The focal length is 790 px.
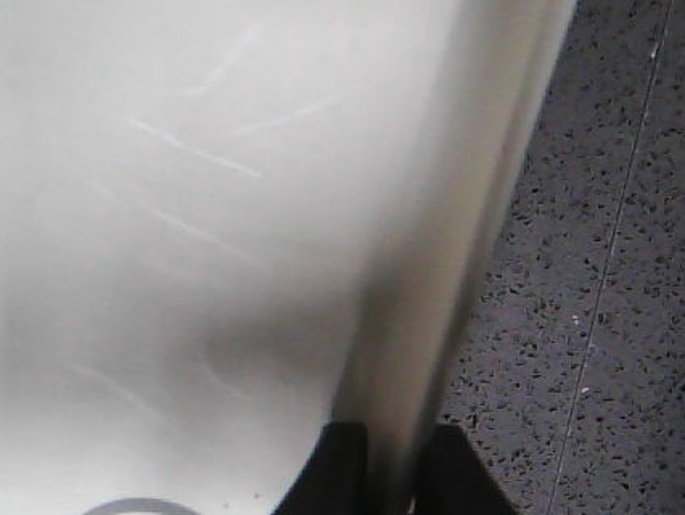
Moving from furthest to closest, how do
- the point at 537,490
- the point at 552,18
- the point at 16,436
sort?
the point at 537,490 > the point at 552,18 > the point at 16,436

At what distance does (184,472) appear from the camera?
15.2 cm

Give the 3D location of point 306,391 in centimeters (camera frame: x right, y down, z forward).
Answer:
(-0.7, 2.5, 15.0)

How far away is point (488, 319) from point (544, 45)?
10.5 centimetres

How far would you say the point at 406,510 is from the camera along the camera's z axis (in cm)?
11.7

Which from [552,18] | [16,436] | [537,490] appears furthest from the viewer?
[537,490]

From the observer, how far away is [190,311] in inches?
5.99

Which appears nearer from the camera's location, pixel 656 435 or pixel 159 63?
pixel 159 63

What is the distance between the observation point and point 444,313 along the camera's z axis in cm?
15.2

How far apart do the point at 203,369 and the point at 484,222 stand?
2.72 inches

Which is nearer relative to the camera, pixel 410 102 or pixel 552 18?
pixel 410 102

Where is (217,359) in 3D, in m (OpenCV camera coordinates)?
(-0.023, 0.019, 0.153)

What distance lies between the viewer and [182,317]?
0.152 m

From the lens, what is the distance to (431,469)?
0.099m

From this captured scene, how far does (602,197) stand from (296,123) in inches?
5.88

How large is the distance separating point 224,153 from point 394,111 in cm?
3.3

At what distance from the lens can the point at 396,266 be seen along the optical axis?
148mm

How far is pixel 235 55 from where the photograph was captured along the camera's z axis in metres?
0.155

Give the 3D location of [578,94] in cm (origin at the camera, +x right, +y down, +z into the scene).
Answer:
(8.1, -5.6, 27.0)

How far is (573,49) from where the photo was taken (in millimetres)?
270

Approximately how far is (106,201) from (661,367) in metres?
0.195

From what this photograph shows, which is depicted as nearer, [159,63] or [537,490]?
[159,63]

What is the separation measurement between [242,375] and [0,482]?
4.6 centimetres
